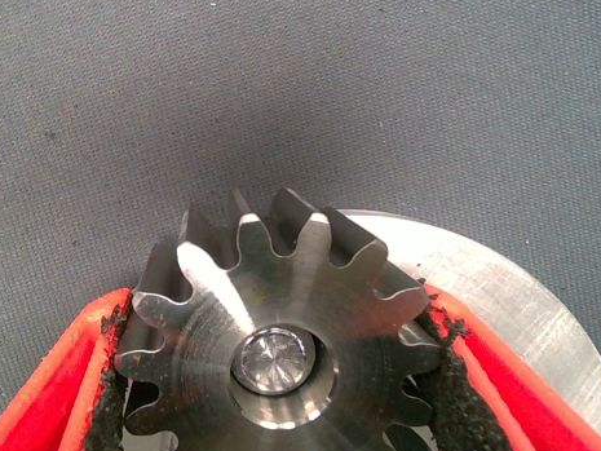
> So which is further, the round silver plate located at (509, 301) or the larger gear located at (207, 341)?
The round silver plate
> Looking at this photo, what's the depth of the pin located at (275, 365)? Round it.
About 8 cm
